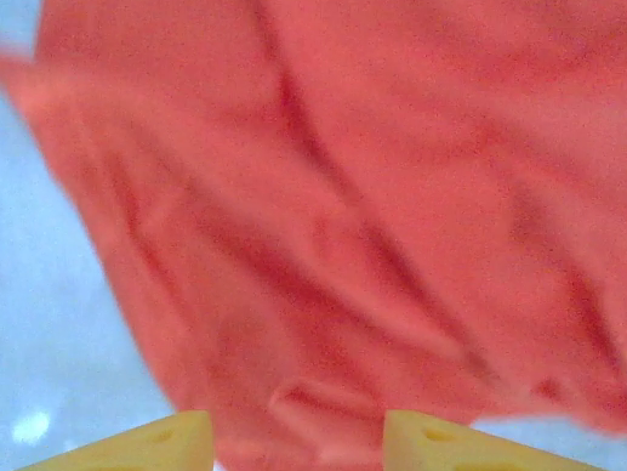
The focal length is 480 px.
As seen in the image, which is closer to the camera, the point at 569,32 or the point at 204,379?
the point at 204,379

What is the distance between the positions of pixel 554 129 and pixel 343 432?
0.485 ft

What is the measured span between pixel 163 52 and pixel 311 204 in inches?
2.89

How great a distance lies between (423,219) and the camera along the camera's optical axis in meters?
0.187

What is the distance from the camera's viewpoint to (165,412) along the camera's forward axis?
17.2 cm

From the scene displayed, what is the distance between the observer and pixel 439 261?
0.190m

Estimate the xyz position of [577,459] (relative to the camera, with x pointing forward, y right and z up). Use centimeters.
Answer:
(21.0, 11.7, -9.9)

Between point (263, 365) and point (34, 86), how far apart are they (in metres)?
0.125

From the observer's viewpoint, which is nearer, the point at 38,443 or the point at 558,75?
the point at 38,443

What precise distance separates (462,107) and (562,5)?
57 mm

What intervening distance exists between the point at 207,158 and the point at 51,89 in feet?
0.184

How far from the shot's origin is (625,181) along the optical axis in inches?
8.05

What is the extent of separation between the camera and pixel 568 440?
0.208 meters

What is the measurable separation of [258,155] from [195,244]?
39mm

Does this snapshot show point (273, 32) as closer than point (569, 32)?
Yes

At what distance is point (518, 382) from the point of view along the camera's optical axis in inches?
7.92

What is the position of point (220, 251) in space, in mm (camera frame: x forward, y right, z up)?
(171, -34, -6)

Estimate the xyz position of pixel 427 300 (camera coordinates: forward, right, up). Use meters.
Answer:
(0.190, 0.045, -0.026)

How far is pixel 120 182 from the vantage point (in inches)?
6.42

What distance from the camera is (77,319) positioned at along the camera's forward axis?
16.4 cm

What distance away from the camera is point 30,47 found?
0.507ft
